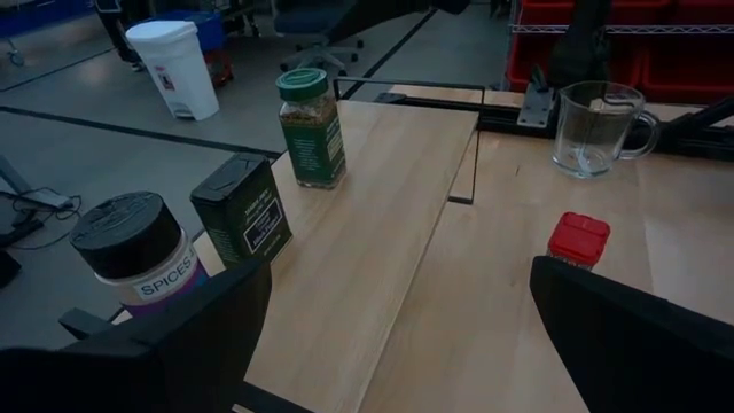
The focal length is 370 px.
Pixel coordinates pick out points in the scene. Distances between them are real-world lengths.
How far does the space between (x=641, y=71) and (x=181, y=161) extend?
2476mm

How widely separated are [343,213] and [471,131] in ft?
0.651

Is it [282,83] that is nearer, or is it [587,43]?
[282,83]

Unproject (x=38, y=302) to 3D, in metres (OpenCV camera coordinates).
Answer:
(-1.378, 0.384, 1.528)

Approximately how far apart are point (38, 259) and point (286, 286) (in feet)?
6.863

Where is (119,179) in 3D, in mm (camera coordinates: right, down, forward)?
(-1502, -183, 2212)

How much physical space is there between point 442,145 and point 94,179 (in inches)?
99.81

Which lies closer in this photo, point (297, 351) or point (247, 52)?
point (297, 351)

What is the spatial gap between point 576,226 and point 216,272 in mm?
354

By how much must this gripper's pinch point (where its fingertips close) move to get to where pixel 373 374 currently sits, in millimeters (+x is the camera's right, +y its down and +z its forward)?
(-8, 83, 120)

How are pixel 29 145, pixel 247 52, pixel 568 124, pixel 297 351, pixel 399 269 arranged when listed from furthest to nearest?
1. pixel 247 52
2. pixel 29 145
3. pixel 568 124
4. pixel 399 269
5. pixel 297 351

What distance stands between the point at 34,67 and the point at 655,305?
228.30 inches

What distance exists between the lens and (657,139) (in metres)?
0.551

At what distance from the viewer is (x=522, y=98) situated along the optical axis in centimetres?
78.1

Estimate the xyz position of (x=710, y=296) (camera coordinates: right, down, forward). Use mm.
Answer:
(373, 95, 402)

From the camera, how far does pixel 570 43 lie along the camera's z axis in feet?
1.881

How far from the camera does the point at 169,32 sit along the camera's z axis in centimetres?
238.4

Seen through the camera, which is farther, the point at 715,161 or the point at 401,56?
the point at 401,56

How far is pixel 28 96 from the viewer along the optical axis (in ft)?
11.341

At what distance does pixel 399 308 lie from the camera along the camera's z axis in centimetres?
26.3

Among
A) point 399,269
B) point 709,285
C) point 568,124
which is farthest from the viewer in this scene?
point 568,124

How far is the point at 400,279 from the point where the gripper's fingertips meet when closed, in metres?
0.176

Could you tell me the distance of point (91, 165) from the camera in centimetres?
236.8

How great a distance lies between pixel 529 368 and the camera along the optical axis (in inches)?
14.33

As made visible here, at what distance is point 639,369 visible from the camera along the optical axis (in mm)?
70

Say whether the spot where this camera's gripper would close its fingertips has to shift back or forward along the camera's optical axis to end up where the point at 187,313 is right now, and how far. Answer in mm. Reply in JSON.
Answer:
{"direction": "back", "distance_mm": 39}

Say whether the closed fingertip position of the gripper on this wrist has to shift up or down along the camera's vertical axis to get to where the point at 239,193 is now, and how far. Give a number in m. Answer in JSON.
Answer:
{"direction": "up", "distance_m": 0.030}
